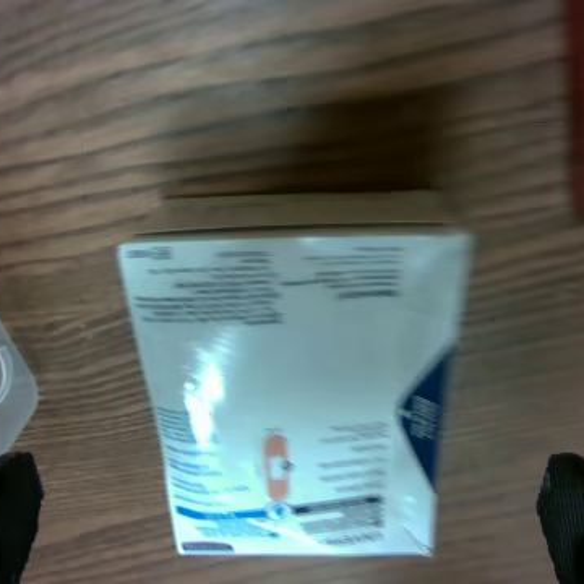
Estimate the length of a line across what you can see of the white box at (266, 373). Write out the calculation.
Physical size ≈ 7.7 cm
Endpoints: (145, 373), (445, 373)
Size in pixels = 445 - 145 = 300 px
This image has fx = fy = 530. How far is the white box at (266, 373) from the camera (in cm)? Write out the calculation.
Distance from the camera = focal length × physical size / size in pixels = 530 × 7.7 / 300 = 13.6 cm
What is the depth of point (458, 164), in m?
0.14
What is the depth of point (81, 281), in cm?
16.9
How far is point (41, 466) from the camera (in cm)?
20.9
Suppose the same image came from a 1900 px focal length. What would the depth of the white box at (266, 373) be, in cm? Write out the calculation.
Distance from the camera = focal length × physical size / size in pixels = 1900 × 7.7 / 300 = 48.8 cm
